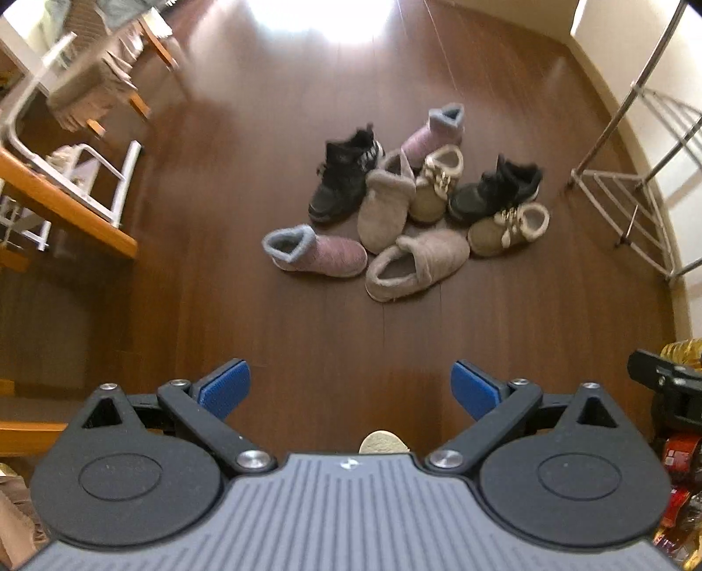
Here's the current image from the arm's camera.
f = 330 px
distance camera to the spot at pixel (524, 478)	4.9 cm
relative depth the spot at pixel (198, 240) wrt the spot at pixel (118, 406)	81.7 cm
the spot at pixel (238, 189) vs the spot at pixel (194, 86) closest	the spot at pixel (238, 189)
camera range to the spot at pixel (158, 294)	85.2 cm
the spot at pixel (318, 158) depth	93.6 cm
